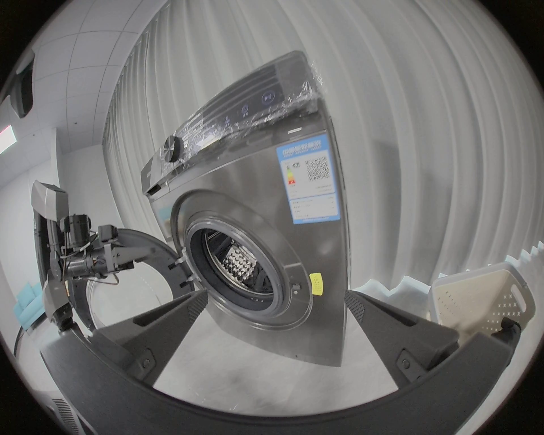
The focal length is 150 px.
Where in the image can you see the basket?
(482,300)

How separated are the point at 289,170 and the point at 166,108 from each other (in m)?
1.177

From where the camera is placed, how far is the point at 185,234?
39.6cm

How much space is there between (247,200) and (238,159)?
0.068 m

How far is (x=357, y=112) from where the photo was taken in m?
0.460

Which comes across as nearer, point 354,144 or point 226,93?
point 226,93

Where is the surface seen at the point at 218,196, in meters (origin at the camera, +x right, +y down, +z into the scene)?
(-0.103, -0.040, 0.274)

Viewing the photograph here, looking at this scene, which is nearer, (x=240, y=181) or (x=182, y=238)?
(x=240, y=181)

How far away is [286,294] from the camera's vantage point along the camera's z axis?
1.001ft

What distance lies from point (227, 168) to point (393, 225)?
25.89 inches

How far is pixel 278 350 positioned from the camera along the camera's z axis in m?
0.452

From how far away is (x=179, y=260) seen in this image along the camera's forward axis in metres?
0.438

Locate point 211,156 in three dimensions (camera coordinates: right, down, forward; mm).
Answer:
(-106, -106, 234)

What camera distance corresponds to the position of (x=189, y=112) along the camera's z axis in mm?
739

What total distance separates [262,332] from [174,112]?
1.287 metres

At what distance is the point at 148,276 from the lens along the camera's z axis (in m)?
0.344

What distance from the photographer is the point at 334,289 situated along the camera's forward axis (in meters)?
0.236
